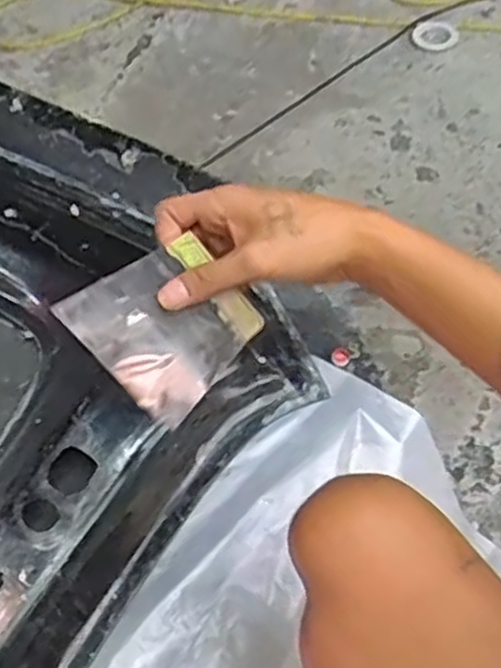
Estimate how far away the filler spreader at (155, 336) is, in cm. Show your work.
Edge pixels: (67, 297), (183, 420)
True size ≈ 11.1 cm
Size in the image = sqrt((183 - 67)^2 + (420 - 297)^2) = 169 px
Focal length ≈ 740 px
Distance = focal length * true size / size in the image = 740 * 11.1 / 169 = 48.6 cm
